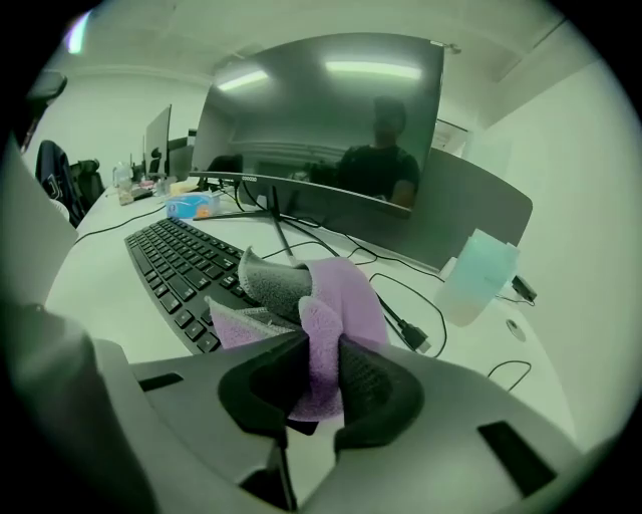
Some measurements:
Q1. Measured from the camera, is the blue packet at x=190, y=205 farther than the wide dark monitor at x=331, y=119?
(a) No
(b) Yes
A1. b

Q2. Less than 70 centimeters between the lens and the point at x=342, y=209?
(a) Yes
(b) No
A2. a

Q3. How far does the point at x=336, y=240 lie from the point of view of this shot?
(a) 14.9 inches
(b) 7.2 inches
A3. a

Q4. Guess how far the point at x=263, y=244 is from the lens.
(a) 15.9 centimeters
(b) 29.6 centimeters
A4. b

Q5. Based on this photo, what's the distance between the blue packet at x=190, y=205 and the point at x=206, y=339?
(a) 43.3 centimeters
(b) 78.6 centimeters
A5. a

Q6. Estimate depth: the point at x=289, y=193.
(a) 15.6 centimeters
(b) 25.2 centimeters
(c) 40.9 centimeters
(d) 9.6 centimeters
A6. c

